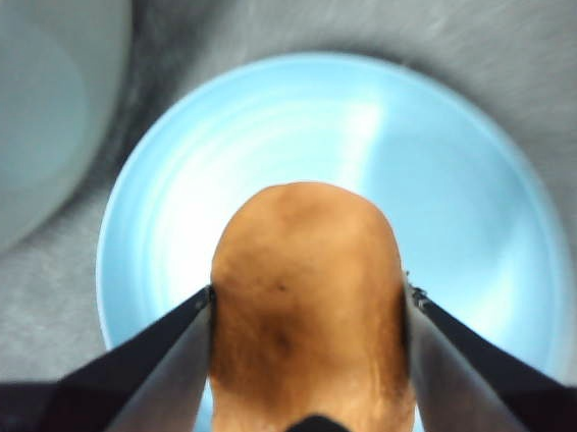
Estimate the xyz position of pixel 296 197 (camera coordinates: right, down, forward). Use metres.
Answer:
(0.002, -0.005, 0.122)

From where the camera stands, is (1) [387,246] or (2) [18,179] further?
(2) [18,179]

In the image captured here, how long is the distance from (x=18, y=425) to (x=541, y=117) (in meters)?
0.205

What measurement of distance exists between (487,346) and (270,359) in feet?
0.158

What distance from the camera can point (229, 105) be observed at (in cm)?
20.5

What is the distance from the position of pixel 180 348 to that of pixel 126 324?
136 millimetres

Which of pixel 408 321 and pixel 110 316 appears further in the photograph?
pixel 110 316

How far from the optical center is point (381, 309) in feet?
0.376

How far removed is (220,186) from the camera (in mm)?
220

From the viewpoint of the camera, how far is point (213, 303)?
0.122 metres

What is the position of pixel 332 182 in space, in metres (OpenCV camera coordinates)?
(0.020, -0.015, 0.208)

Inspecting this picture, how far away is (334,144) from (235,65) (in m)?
0.063

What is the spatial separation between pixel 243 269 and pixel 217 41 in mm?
148

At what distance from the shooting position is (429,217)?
0.659 feet

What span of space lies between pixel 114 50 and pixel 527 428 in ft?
0.638

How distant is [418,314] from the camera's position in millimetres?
112

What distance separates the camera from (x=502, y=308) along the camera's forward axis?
0.637 feet

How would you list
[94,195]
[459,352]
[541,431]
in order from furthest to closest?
[94,195] → [459,352] → [541,431]

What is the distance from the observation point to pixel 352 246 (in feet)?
0.370

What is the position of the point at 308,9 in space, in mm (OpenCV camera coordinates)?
(9, -95, 211)

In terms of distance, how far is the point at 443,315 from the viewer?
110mm

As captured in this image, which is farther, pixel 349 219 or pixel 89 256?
pixel 89 256

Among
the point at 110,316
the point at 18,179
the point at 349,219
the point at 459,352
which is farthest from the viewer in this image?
the point at 110,316
